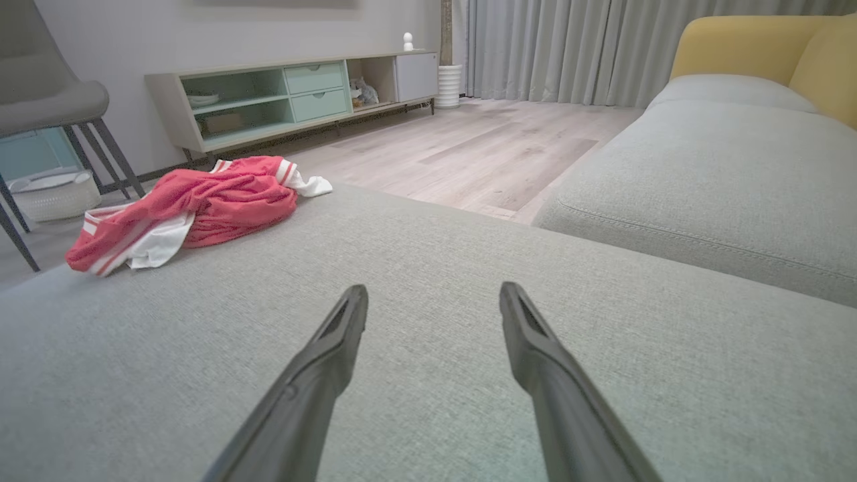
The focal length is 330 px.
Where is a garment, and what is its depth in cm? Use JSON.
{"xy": [203, 208], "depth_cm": 33.2}
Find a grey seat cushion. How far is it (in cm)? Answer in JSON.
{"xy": [147, 353], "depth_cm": 21.6}
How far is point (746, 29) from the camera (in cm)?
175.0
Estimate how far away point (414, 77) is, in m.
2.58
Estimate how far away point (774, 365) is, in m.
0.18
